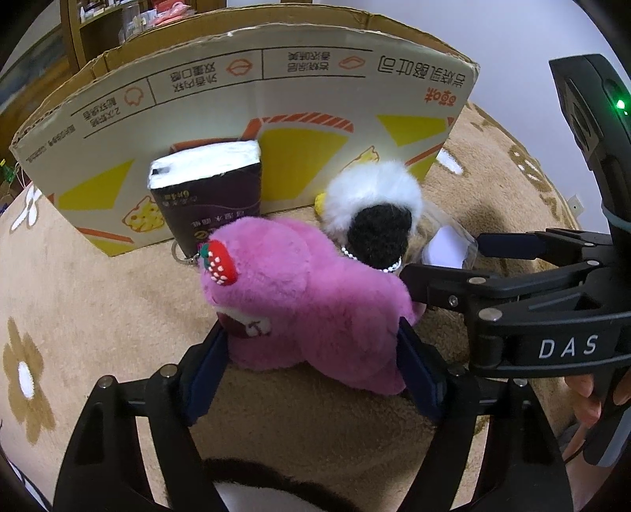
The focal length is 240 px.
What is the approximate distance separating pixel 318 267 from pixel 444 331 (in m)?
0.088

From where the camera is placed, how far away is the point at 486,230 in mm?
162

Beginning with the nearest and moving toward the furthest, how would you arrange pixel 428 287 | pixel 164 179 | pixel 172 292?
pixel 164 179
pixel 428 287
pixel 172 292

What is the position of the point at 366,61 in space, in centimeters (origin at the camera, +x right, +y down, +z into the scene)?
(2.1, -7.7, 7.1)

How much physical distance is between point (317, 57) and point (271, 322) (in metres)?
0.102

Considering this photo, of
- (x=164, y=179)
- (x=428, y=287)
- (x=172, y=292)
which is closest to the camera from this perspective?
(x=164, y=179)

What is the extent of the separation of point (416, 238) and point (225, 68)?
14.2 centimetres

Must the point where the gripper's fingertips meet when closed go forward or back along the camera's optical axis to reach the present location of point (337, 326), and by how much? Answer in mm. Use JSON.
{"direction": "back", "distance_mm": 44}

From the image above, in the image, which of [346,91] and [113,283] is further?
[113,283]

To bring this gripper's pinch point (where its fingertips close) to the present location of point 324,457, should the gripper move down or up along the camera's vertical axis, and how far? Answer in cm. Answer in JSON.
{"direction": "down", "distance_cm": 6.3}

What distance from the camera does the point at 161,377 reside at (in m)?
0.064

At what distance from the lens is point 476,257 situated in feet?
0.486

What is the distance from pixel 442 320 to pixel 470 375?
0.222ft

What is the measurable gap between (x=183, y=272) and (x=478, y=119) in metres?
0.412

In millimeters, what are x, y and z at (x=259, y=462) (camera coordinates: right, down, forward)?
(-26, 101, 85)

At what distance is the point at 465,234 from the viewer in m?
0.155

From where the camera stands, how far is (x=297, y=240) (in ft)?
0.326

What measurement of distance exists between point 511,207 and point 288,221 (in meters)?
0.228

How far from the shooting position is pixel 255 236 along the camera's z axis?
90 millimetres

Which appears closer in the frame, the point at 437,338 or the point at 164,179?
the point at 164,179

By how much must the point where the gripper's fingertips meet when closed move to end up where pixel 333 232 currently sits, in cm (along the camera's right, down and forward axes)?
(1.2, -4.8, 0.3)

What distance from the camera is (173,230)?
98mm

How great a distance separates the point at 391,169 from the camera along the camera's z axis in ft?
0.403

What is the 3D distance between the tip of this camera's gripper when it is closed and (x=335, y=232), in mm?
50

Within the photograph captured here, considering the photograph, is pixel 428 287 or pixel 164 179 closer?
pixel 164 179

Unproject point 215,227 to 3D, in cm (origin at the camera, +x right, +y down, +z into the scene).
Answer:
(-4.5, -1.4, 10.6)

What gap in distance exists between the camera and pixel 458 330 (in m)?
0.123
